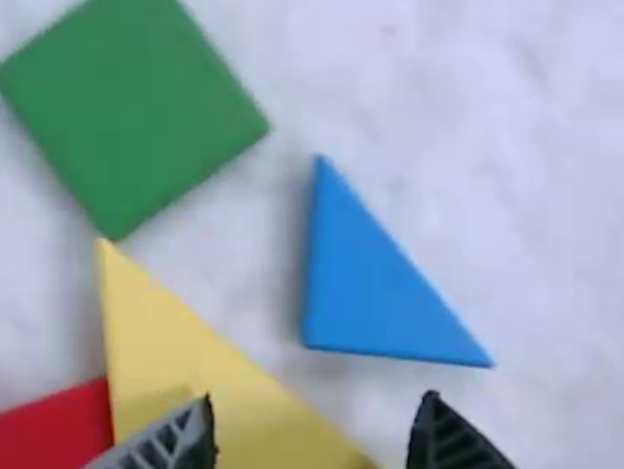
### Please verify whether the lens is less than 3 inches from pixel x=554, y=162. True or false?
False

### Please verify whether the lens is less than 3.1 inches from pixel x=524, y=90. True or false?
False

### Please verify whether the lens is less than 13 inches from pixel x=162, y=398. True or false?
True

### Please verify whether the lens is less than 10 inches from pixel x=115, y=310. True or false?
True

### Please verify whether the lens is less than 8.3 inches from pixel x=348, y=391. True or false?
True

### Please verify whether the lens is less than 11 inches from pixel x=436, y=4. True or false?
True

